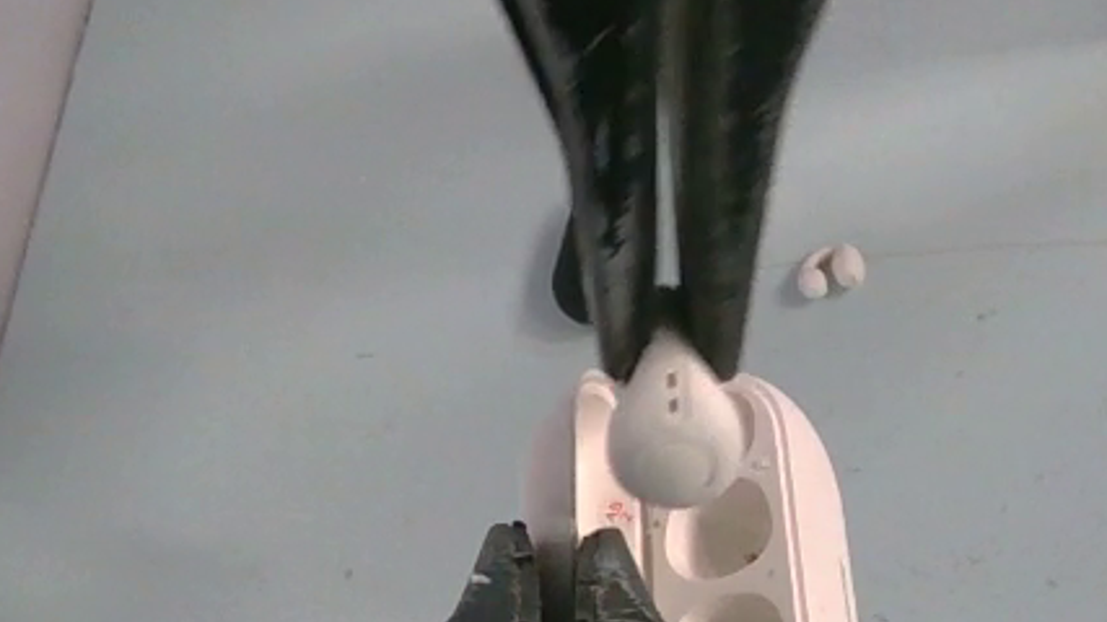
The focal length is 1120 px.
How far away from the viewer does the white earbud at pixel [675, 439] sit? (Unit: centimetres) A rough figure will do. 13
